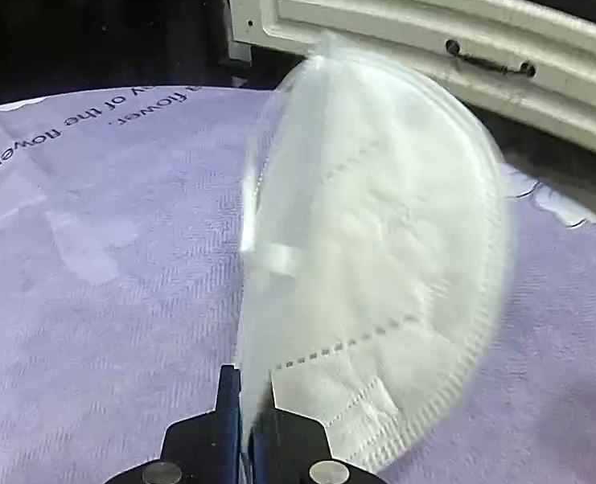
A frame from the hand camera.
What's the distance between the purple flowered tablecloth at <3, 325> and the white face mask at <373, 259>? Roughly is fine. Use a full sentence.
A string stretched from the purple flowered tablecloth at <3, 325> to the white face mask at <373, 259> would measure 14 cm.

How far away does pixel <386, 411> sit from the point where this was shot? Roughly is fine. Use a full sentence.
Pixel <386, 411> lies at roughly 12 cm from the camera.

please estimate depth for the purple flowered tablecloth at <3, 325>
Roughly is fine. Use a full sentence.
Measured from the camera, the purple flowered tablecloth at <3, 325> is 17 cm away.

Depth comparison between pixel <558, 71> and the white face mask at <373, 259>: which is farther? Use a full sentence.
Between the white face mask at <373, 259> and pixel <558, 71>, the one that lies farther from the camera is pixel <558, 71>.

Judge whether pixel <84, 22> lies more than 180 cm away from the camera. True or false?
false

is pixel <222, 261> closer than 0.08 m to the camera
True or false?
false

